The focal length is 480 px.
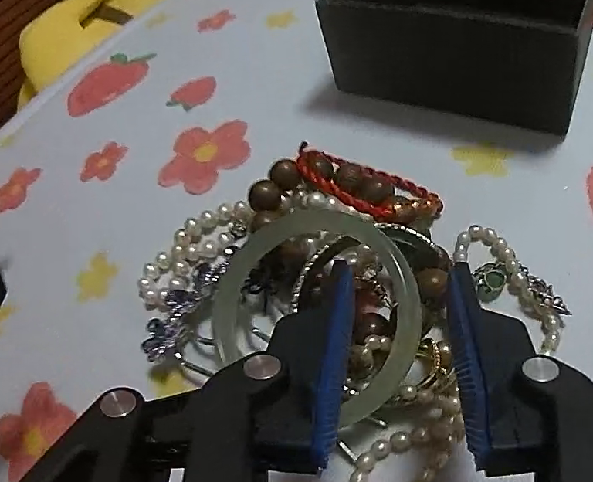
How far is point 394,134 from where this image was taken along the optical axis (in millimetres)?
223

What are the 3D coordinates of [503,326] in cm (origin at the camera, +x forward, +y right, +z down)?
(9.2, 4.2, 1.9)

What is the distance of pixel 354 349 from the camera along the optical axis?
0.144 metres

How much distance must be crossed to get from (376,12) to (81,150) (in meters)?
0.213

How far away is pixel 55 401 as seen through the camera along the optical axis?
0.599 ft

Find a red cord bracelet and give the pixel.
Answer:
(372,181)

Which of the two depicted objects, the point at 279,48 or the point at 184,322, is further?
the point at 279,48

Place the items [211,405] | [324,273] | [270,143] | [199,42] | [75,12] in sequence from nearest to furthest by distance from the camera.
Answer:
[211,405] < [324,273] < [270,143] < [199,42] < [75,12]

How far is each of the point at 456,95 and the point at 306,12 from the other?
175 millimetres

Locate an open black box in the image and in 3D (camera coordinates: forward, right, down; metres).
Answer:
(465, 26), at (0.175, 0.069, -0.089)

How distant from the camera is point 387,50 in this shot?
0.690 feet

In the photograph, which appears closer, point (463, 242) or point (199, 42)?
point (463, 242)

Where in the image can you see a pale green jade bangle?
[408,296]

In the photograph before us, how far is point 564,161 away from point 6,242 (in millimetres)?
312

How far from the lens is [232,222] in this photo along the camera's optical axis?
21.4 cm

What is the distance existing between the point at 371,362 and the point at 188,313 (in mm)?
77

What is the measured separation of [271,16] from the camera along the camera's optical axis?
0.342 meters

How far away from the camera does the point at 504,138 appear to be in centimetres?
20.1

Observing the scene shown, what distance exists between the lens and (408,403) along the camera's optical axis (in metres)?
0.137

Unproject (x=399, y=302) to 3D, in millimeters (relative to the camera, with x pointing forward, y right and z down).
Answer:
(136, 29, 18)
